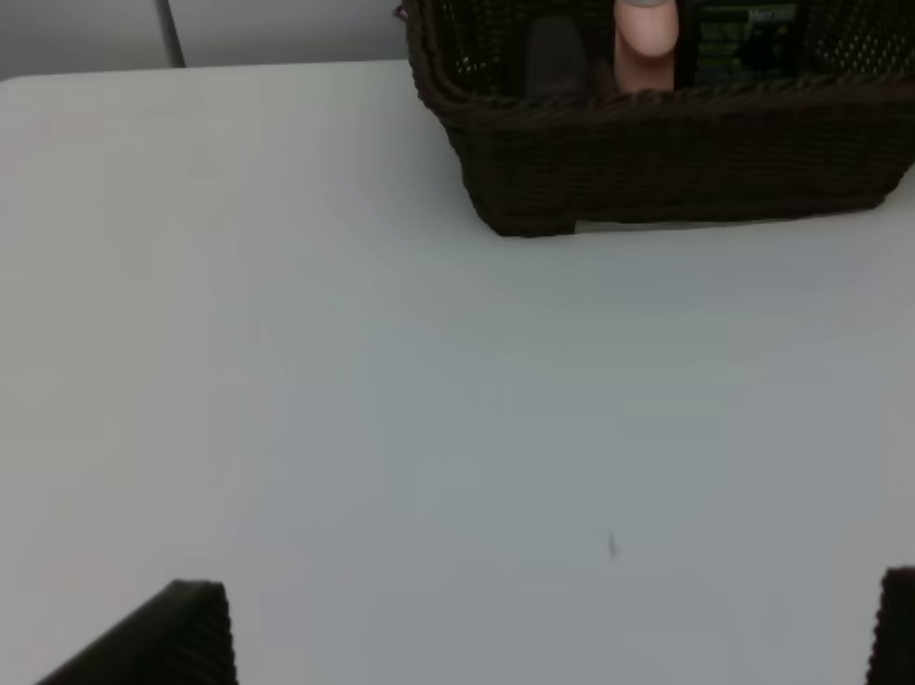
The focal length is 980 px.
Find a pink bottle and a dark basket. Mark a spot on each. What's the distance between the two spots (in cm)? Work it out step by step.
Pink bottle: pixel (645, 7), depth ≈ 50.9 cm
Dark basket: pixel (821, 141), depth ≈ 51.2 cm
Offset in the image plane ≈ 11.4 cm
Depth offset = 51.2 - 50.9 = 0.3 cm
Total distance = √(offset in the image plane² + depth offset²) = √(11.4² + 0.3²) = 11.4 cm
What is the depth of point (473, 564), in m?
0.419
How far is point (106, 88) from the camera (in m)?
0.631
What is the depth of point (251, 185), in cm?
57.4
